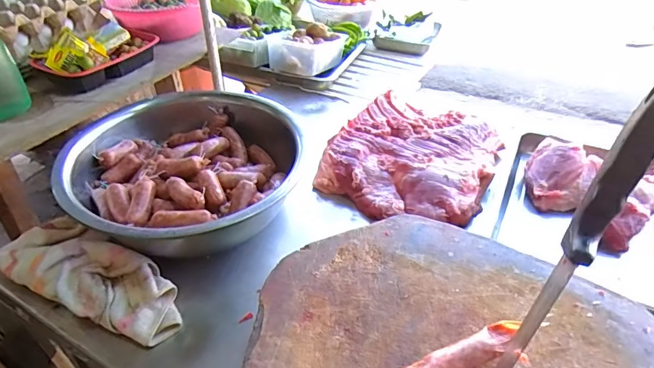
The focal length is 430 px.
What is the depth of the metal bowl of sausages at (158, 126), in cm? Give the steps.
Opposite edges: (50, 174), (301, 174)
Real size: about 41.6 cm
Size in the image = 301 - 50 = 251 px
Distance = focal length * real size / size in the image = 430 * 41.6 / 251 = 71.3 cm
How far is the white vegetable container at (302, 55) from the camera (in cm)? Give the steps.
Opposite edges: (268, 58), (342, 55)
Real size: about 20.1 cm
Size in the image = sqrt((342 - 268)^2 + (58 - 55)^2) = 74 px
Distance = focal length * real size / size in the image = 430 * 20.1 / 74 = 116.8 cm
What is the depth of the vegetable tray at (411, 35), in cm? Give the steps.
Opposite edges: (373, 32), (440, 31)
Real size: about 21.4 cm
Size in the image = sqrt((440 - 373)^2 + (32 - 31)^2) = 67 px
Distance = focal length * real size / size in the image = 430 * 21.4 / 67 = 137.3 cm
